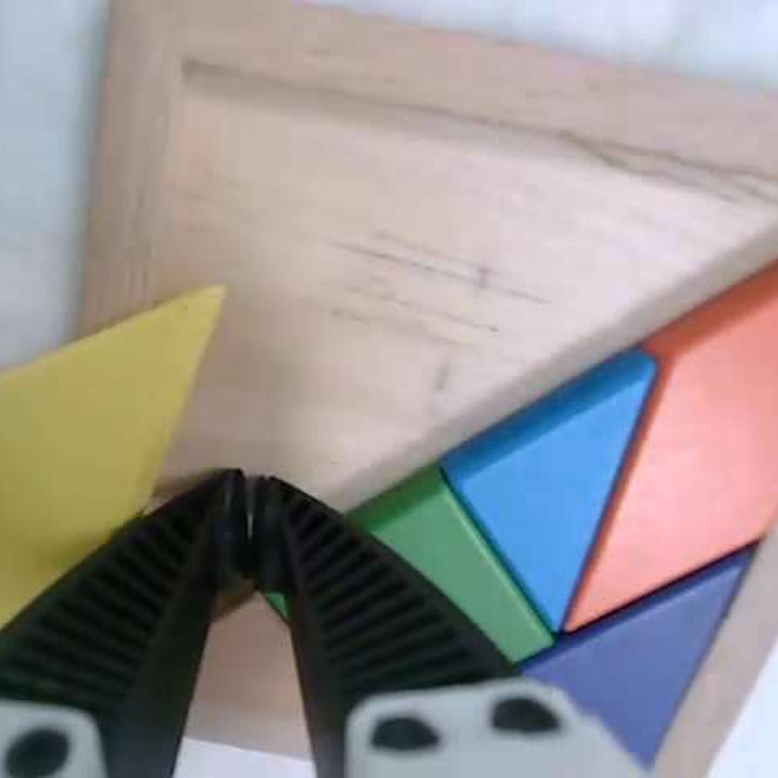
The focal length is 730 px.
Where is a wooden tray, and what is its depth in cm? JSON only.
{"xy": [440, 219], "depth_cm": 10.7}
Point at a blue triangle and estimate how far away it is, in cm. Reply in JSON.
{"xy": [534, 478], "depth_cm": 11.2}
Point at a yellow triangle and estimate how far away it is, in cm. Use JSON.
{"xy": [8, 478], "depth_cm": 11.4}
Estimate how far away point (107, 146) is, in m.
0.102
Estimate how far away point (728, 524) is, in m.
0.114
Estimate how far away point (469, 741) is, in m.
0.069
